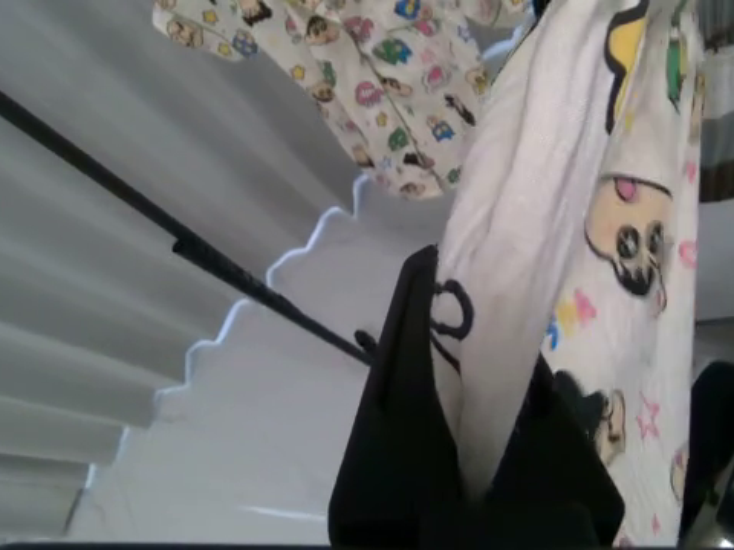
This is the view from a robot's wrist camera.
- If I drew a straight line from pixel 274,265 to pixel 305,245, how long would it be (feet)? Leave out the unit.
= 0.4
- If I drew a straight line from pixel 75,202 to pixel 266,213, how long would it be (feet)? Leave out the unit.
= 1.6
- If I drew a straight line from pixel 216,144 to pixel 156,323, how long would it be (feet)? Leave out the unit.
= 1.8
